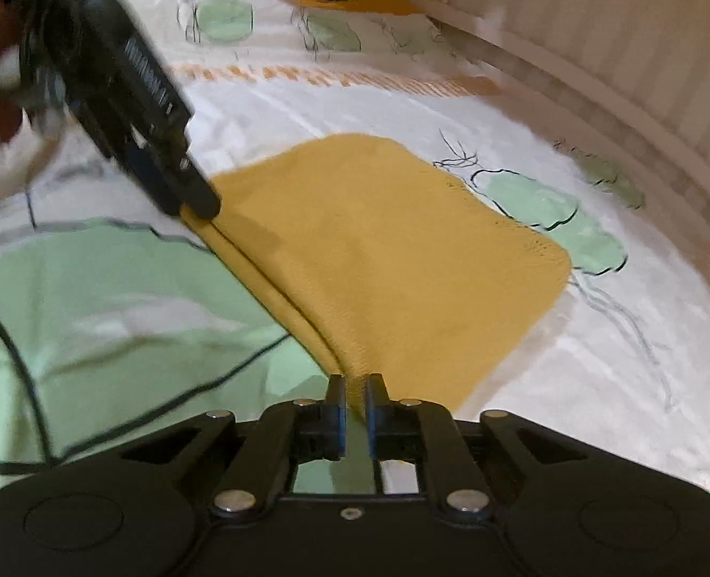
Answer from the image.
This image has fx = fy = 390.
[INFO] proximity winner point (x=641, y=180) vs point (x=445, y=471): Point (x=445, y=471).
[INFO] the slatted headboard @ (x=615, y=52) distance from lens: 31.7 inches.
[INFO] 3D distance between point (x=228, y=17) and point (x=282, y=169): 20.4 inches.
